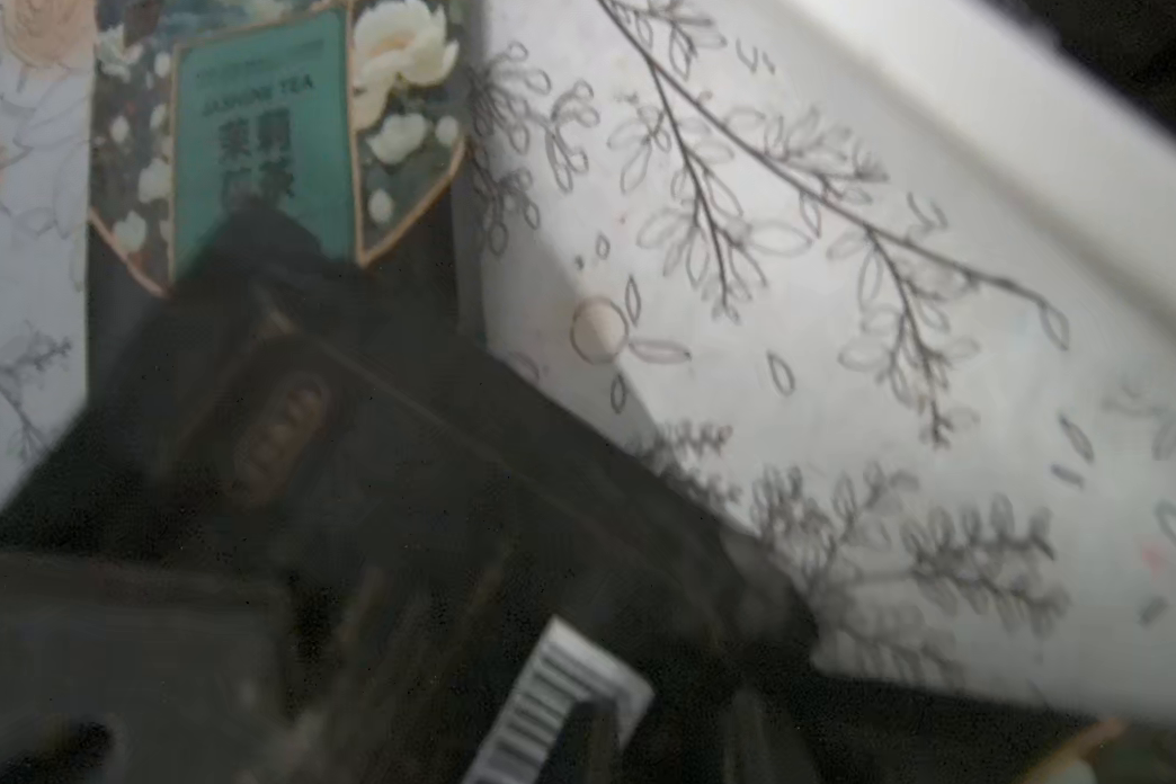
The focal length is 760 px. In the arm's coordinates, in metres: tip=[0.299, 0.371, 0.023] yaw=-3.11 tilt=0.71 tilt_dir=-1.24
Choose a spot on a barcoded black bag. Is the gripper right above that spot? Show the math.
Barcoded black bag: pixel (303, 436)
Going straight down, the gripper lands at: (681, 734)
Error right in the image ≈ -0.037 m
Error up in the image ≈ 0.034 m
Image right, in the arm's axes = (cos(yaw), sin(yaw)) = (cos(-3.11), sin(-3.11)) = (-1.000, -0.032)
Image up, in the arm's axes = (-sin(yaw), cos(yaw)) = (0.032, -1.000)
Move = error right * image right + error up * image up = -0.037 * (-1.000, -0.032) + 0.034 * (0.032, -1.000) = (0.038, -0.033) m
Target = tip + move = (0.299, 0.371) + (0.038, -0.033) = (0.337, 0.338) m
Length of the move = sqrt(0.038^2 + (-0.033)^2) = 0.050 m
Lined up (within 0.02 m)? 0.050 >= 0.02, so no
